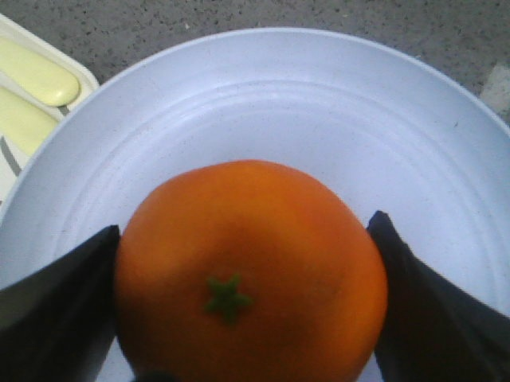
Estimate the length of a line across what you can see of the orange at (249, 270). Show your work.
Physical span ≈ 6.5 cm
Opposite edges: (115, 270), (383, 270)
Span in the image = 383 - 115 = 268 px
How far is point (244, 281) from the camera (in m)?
0.08
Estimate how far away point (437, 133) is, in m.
0.18
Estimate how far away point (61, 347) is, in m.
0.08
